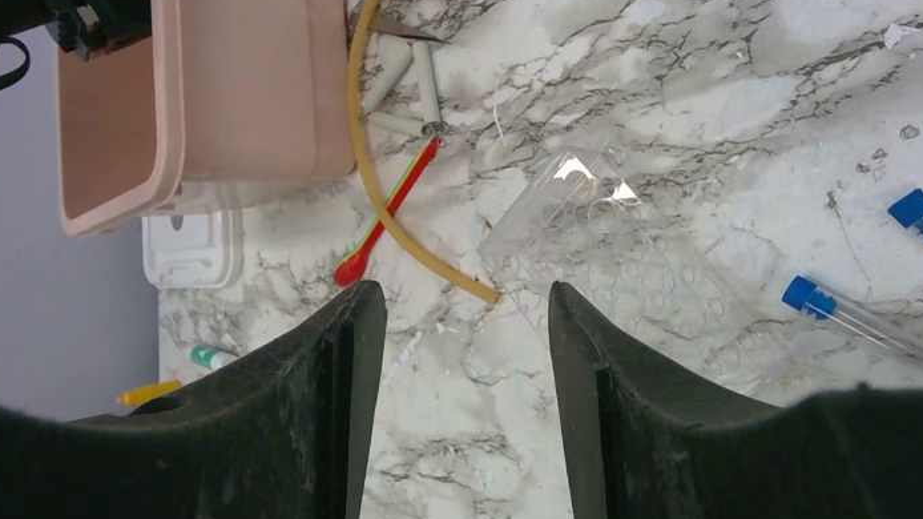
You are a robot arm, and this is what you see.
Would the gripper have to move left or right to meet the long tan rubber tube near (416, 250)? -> Left.
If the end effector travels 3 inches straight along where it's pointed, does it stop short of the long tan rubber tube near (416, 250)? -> Yes.
